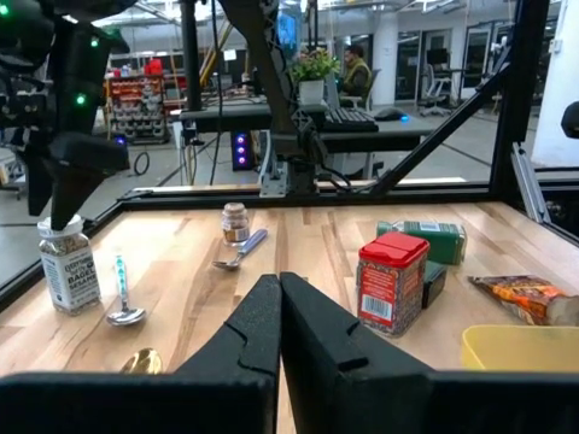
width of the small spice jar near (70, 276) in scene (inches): 2.1
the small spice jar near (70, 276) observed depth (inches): 17.1
